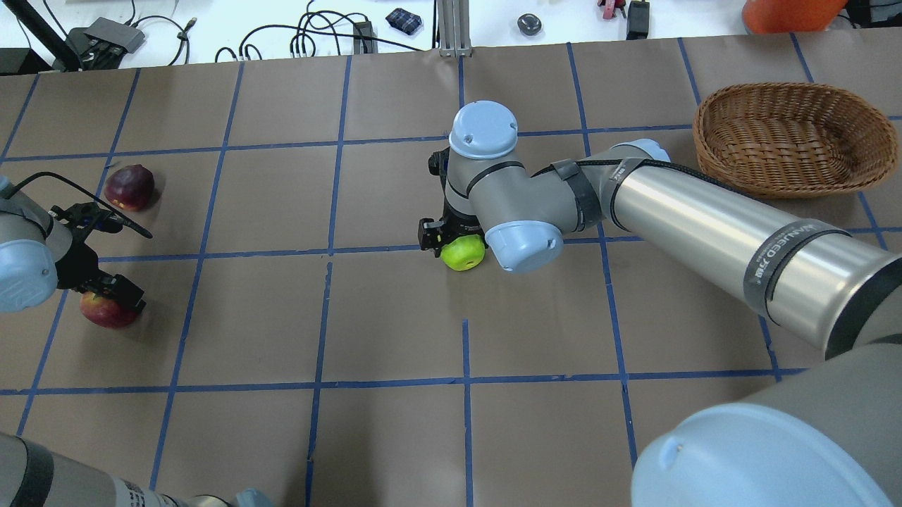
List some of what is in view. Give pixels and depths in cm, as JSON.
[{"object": "dark red apple", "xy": [131, 187], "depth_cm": 90.2}, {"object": "aluminium frame post", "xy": [453, 16], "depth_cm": 97.3}, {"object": "black power adapter", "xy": [638, 12], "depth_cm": 117.9}, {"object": "grey computer mouse", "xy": [529, 24], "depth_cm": 119.5}]
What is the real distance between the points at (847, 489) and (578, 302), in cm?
65.8
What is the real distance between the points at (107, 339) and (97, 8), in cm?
99.8
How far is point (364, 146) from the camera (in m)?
0.989
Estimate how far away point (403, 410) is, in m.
0.773
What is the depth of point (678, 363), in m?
0.777
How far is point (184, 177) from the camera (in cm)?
98.6
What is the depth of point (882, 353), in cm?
22.5
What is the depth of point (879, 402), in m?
0.198
